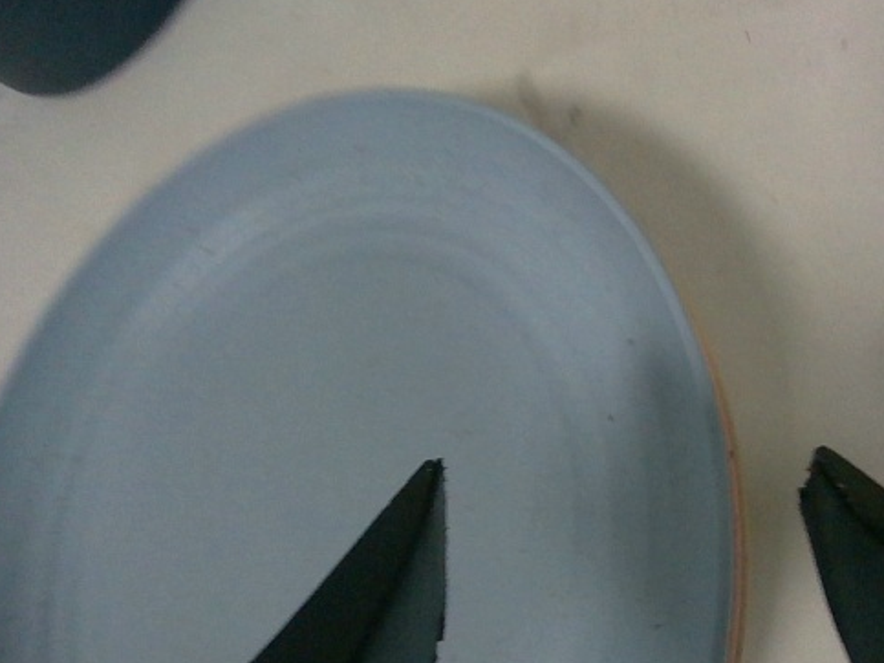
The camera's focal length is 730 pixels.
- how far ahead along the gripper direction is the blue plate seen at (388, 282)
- 4.4 inches
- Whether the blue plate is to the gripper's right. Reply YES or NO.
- NO
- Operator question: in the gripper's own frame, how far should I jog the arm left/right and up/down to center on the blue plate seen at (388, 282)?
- left 2.0 inches, down 1.2 inches
